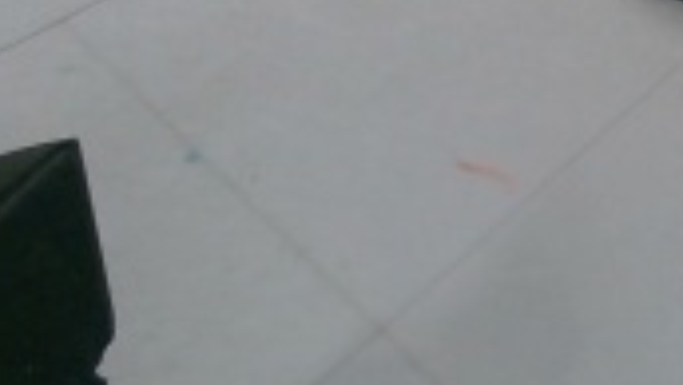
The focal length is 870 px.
Quick one: depth of pixel (498, 343)? -> 157 mm
Which is closer to the camera if you compare pixel (61, 319) and pixel (248, 69)? -> pixel (61, 319)
Pixel (494, 81) or pixel (557, 307), which one's closer? -> pixel (557, 307)
How far do you reckon pixel (585, 148) is from pixel (498, 343)? -> 51 mm
What is the direct line distance between pixel (248, 69) and pixel (557, 307)? -> 80 mm
How far from pixel (542, 323) is pixel (494, 81)? -> 58 mm
What's the distance from my viewpoint to pixel (585, 148)? -> 183 mm
Estimate the camera's range to pixel (542, 323). -> 159 mm
